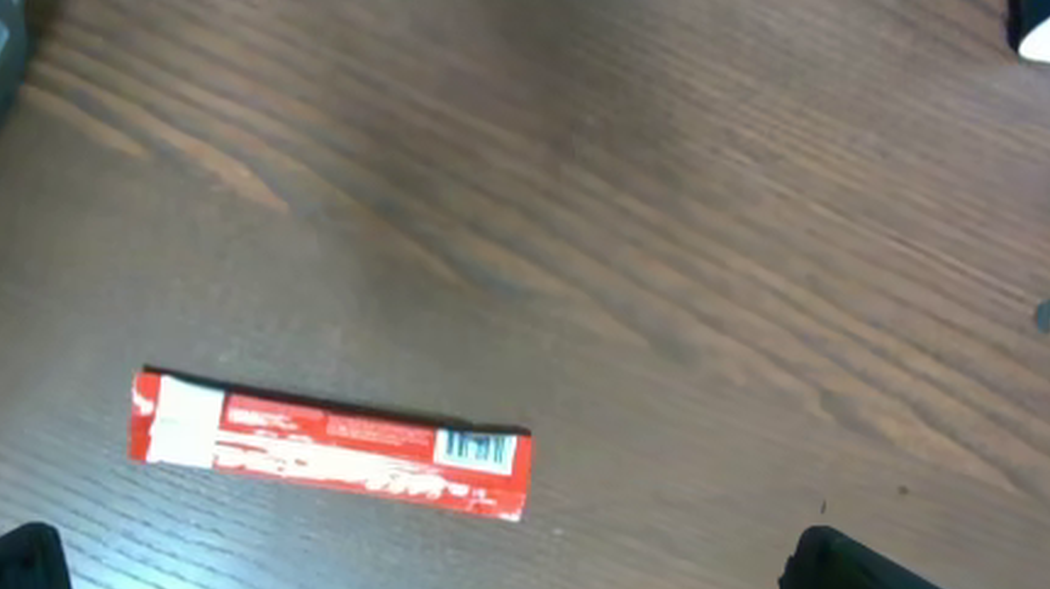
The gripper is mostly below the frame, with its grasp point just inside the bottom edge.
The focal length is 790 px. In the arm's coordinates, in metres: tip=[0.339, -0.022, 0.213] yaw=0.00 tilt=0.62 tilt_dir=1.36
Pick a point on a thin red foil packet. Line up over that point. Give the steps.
Thin red foil packet: pixel (334, 444)
Spot straight below the gripper: (334, 460)
Gap right in the picture ≈ 0.001 m
Gap up in the picture ≈ 0.007 m
Picture right, in the arm's axes = (cos(yaw), sin(yaw)) = (cos(0.00), sin(0.00)) = (1.000, 0.000)
Picture up, in the arm's axes = (-sin(yaw), cos(yaw)) = (0.000, 1.000)
Move = gap right · picture right + gap up · picture up = 0.001 · (1.000, 0.000) + 0.007 · (0.000, 1.000) = (0.001, 0.007) m
Target = tip + move = (0.339, -0.022) + (0.001, 0.007) = (0.340, -0.015) m
Distance to move = √(0.001² + 0.007²) = 0.007 m
Lined up before moving (within 0.02 m)? 0.007 < 0.02, so yes
